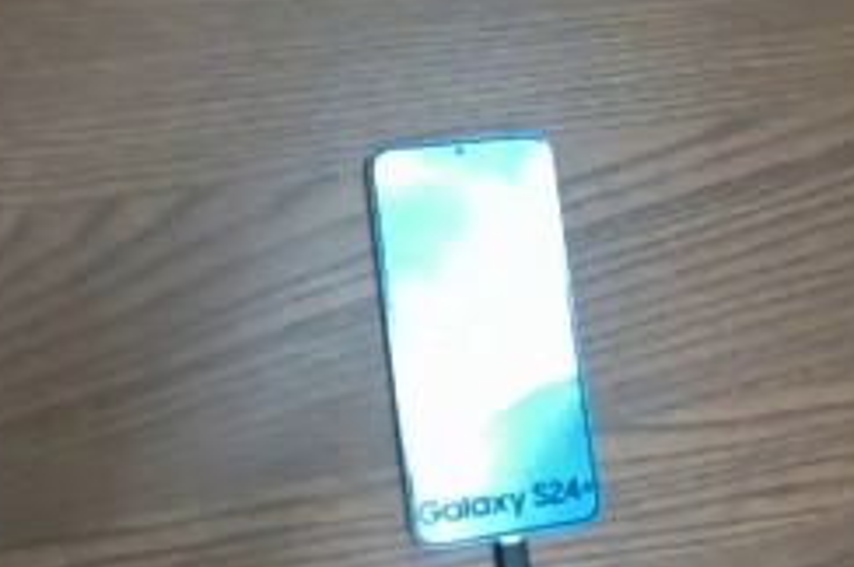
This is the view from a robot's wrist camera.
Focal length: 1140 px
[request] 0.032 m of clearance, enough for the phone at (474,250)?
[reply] No.
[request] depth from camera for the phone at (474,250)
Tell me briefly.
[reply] Somewhere near 0.459 m.
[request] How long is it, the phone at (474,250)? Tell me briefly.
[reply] It's 0.156 m long.
